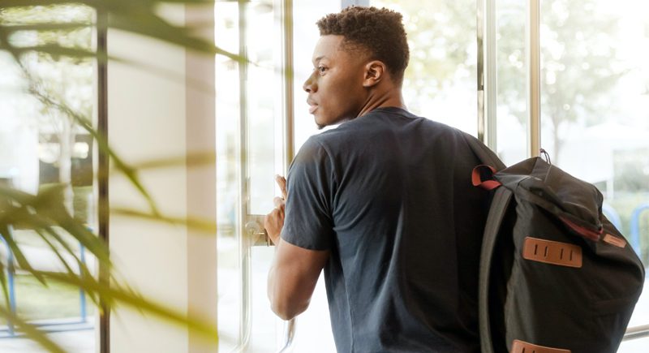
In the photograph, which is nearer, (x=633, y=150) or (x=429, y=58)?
(x=429, y=58)

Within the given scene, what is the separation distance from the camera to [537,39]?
255 centimetres

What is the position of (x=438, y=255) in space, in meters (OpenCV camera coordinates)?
(0.20, 0.14, 1.08)

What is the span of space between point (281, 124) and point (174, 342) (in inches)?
47.8

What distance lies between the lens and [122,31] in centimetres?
23

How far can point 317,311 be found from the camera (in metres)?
1.87

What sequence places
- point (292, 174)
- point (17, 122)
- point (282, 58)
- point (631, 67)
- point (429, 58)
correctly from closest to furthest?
point (17, 122)
point (282, 58)
point (292, 174)
point (429, 58)
point (631, 67)

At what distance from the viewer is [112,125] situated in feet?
0.84

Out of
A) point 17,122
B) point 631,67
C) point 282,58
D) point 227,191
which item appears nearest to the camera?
point 17,122

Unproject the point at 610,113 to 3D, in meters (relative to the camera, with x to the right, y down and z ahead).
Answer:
(1.34, -0.30, 2.94)

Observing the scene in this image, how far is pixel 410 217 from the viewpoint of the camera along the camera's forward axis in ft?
3.49

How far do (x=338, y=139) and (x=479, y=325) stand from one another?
0.40 metres

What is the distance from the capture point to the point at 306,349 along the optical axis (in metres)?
1.85

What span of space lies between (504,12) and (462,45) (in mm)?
239

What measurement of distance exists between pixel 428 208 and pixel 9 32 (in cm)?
92

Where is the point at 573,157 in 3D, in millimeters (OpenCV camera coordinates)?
(1137, -85, 2869)

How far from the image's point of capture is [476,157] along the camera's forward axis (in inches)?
46.2

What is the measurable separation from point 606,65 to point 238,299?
7.92 feet

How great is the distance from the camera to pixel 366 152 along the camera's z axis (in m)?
1.06

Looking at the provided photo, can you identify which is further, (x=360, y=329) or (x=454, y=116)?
(x=454, y=116)

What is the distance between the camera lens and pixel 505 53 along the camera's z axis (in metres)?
2.53

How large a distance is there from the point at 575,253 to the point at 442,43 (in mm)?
1480

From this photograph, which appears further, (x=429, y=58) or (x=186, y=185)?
(x=429, y=58)
